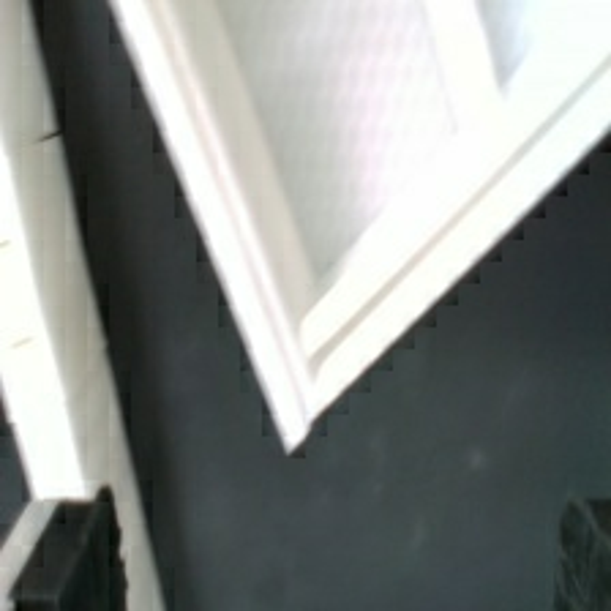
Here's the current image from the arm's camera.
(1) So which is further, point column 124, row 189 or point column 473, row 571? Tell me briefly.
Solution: It's point column 473, row 571.
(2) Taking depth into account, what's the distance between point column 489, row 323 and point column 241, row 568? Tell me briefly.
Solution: Straight line: 12.8 cm.
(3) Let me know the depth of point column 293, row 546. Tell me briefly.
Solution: Looks like 20.1 cm.
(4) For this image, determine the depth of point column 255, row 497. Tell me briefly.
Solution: 19.7 cm.
